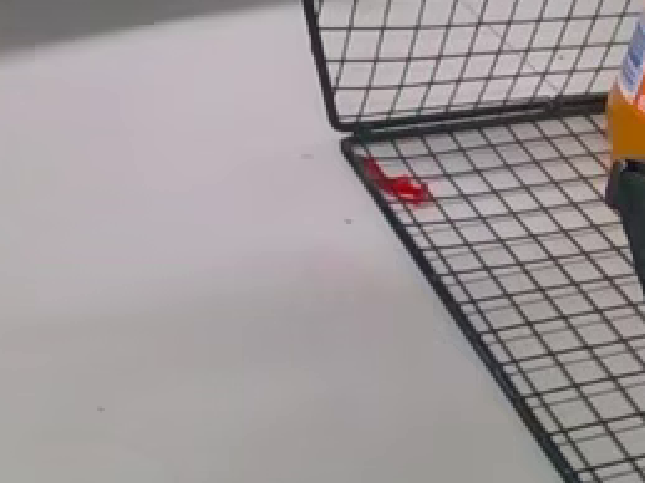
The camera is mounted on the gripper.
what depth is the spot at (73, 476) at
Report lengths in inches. 9.6 inches
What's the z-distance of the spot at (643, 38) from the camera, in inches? 13.6 inches
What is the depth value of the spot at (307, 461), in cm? 26.0 centimetres
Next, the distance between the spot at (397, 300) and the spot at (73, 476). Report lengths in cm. 11.6 centimetres
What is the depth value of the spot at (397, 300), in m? 0.312 metres
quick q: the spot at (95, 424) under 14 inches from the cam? yes
